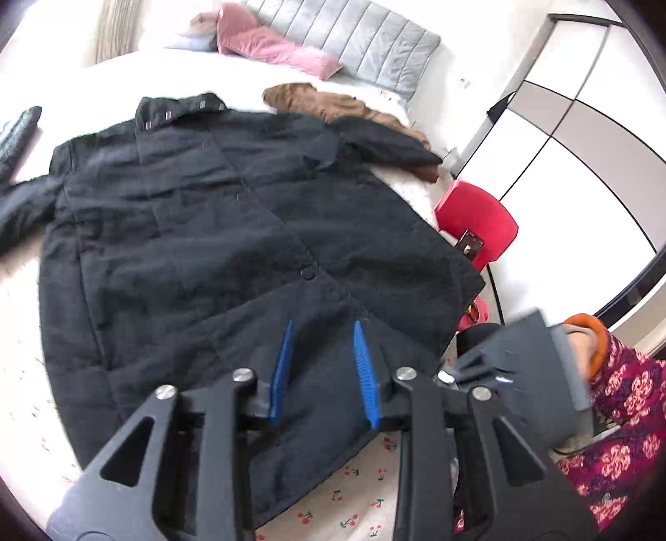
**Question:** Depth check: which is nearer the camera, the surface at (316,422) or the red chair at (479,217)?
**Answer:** surface at (316,422)

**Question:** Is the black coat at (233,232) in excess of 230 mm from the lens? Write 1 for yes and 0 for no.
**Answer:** 1

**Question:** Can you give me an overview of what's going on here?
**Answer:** A dark button-up garment is spread out on a bed, with a two-jawed gripper in front of it. Pillows and a crumpled brown cloth lie further back, and a wardrobe and a red chair stand beside the bed. A person's arm reaches in from the right.

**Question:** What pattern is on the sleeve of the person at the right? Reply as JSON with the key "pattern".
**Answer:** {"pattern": "floral"}

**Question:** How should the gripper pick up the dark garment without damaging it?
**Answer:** Pinch a fold of the fabric gently, away from the buttons, and lift it slowly so it doesn't snag.

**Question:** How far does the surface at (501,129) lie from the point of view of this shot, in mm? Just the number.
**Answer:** 1330

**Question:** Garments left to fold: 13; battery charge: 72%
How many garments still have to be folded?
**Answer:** 13 garments

